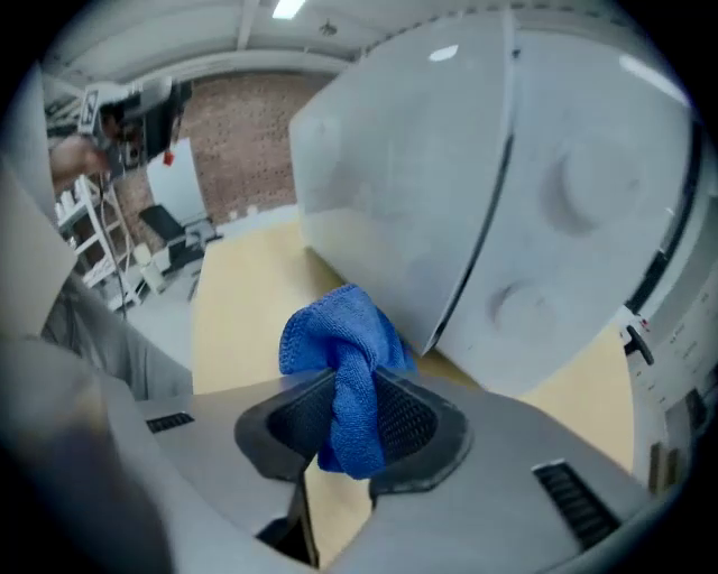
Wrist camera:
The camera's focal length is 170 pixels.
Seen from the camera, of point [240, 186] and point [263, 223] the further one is point [263, 223].
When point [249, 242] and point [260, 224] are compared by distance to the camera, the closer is point [249, 242].
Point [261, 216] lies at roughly 2.51 m from the camera.
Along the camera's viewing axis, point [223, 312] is 0.28 m out.
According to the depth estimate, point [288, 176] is 2.42 m from the camera.
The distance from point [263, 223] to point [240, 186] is 0.70 m.
